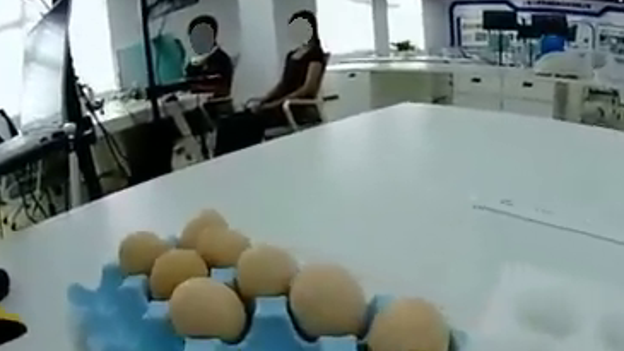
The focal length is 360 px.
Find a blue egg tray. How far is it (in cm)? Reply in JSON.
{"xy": [141, 339], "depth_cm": 17.8}
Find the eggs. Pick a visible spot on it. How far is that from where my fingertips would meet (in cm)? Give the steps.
Where the fingertips would meet: pixel (355, 337), depth ≈ 12.8 cm
Eggs: pixel (303, 300), depth ≈ 18.6 cm
Ahead = object depth - fingertip depth = 18.6 - 12.8 = 5.8 cm
Right of the fingertips ≈ -2.3 cm
Down from the fingertips ≈ 0.3 cm
Total distance = sqrt(ahead^2 + right^2 + down^2) = sqrt(5.8^2 + (-2.3)^2 + 0.3^2) = 6.2 cm
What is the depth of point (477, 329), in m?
0.166
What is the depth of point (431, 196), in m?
0.415
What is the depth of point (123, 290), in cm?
21.3
